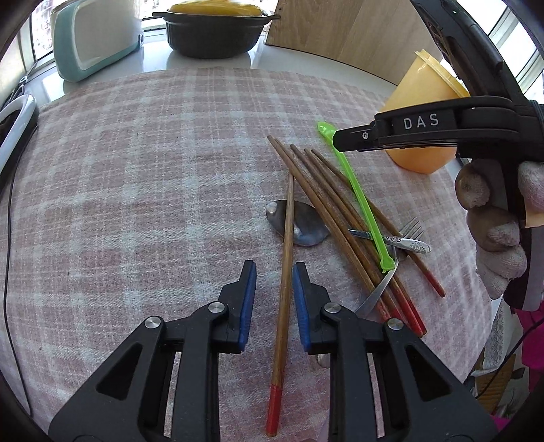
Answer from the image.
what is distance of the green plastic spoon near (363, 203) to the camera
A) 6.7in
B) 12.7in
A)
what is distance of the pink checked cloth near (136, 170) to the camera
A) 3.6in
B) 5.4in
B)
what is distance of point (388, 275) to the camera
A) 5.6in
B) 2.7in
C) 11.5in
A)
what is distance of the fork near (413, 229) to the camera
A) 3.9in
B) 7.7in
B)
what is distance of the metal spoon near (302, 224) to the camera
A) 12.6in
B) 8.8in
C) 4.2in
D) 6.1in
D)
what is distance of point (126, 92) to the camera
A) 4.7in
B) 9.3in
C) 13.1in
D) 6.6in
D)
